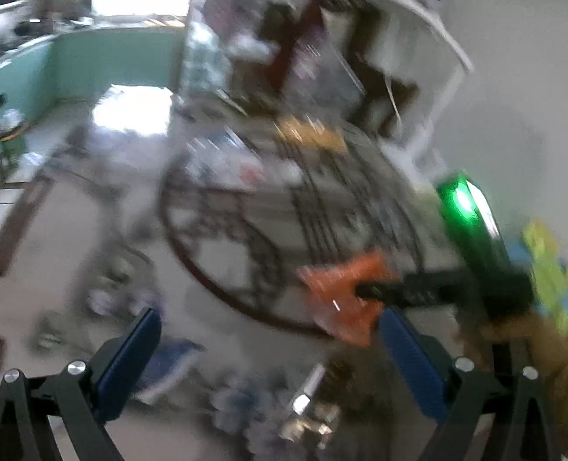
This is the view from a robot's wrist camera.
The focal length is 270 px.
- What is the distance between the camera and the point at column 336, row 322?
- 0.268m.
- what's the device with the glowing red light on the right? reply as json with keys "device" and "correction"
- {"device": "a dark handheld or gripper-like device", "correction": "the glowing light is green, not red"}
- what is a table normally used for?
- holding things, eating or working at
- camera to the patterned table at column 66, row 273 distance pls
- 0.217m.
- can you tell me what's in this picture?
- a blurry close view over a patterned surface with a crumpled orange item and other clutter on it, blue and black gripper parts at the bottom, and a dark device with a green light on the right.
